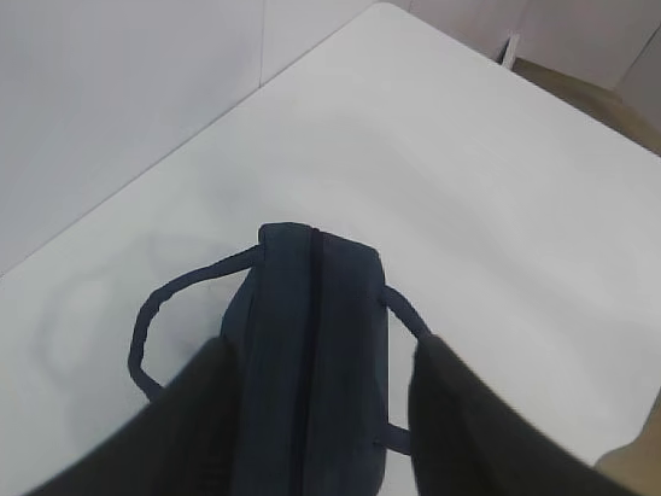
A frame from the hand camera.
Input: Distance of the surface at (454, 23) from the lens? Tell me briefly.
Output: Along the camera's viewing axis, the surface at (454, 23) is 1287 millimetres out.
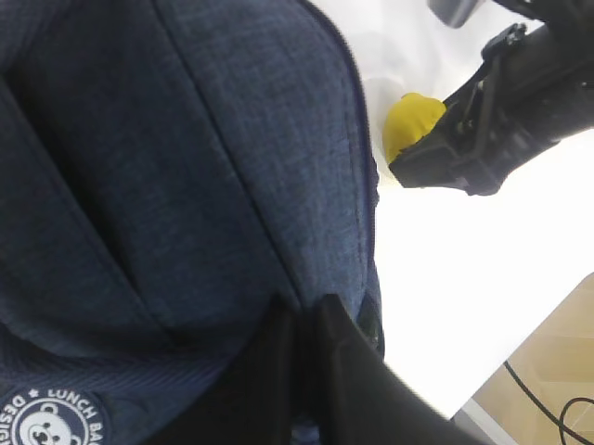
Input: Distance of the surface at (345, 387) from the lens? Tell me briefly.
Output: Along the camera's viewing axis, the surface at (345, 387) is 77 millimetres out.
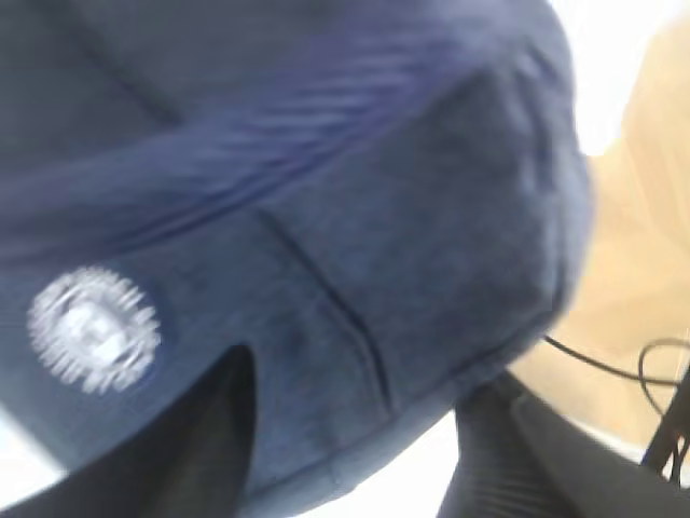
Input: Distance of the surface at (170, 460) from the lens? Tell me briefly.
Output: Along the camera's viewing axis, the surface at (170, 460) is 74 millimetres out.
